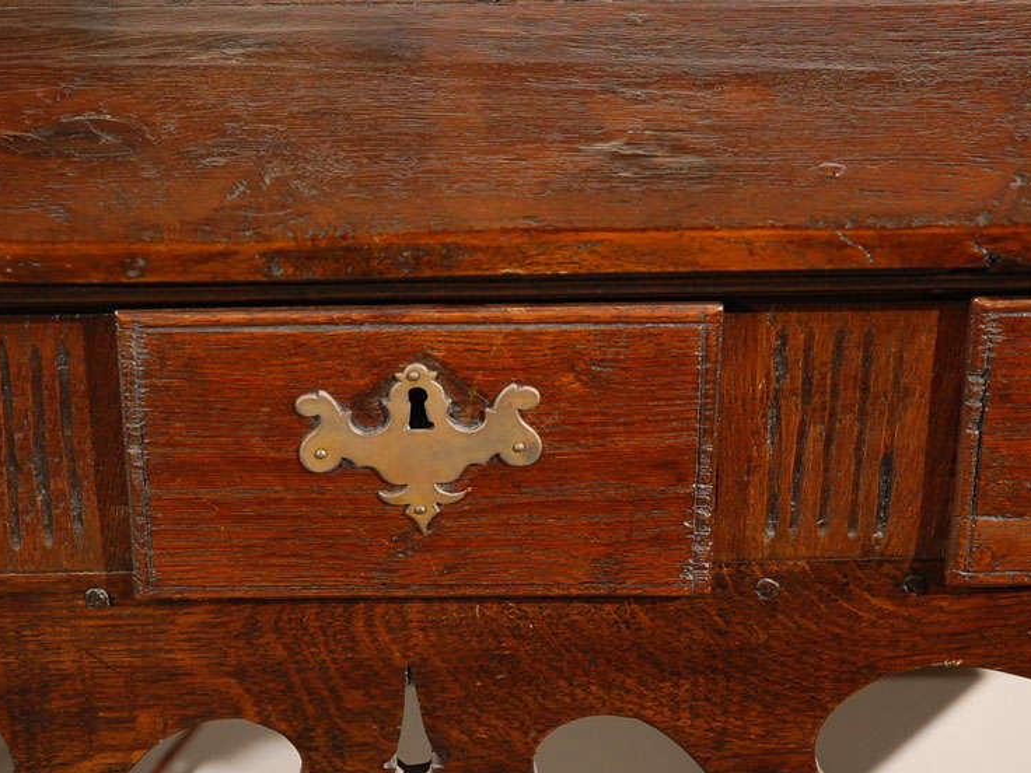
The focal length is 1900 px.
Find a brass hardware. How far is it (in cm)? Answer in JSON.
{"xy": [420, 440], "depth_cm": 74.3}
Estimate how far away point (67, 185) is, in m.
0.766
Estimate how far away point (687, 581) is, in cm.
76.4
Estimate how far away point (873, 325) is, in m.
0.752
